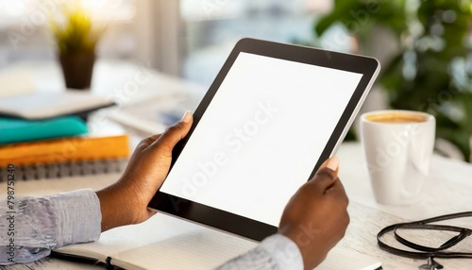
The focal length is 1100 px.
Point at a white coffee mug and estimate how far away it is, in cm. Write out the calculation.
Position in the image: (397, 153)
Edge pixels: (397, 110), (398, 204)
Size in the image = √((398 - 397)² + (204 - 110)²) = 94 px
Physical size ≈ 10.9 cm
Depth = focal length × physical size / size in the image = 1100 × 10.9 / 94 = 127.6 cm
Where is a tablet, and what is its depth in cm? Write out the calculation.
Position in the image: (262, 133)
Edge pixels: (183, 216), (340, 54)
Size in the image = √((340 - 183)² + (216 - 54)²) = 226 px
Physical size ≈ 24.5 cm
Depth = focal length × physical size / size in the image = 1100 × 24.5 / 226 = 119.2 cm
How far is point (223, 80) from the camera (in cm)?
127.0
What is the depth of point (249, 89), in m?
1.241
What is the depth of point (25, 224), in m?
1.157
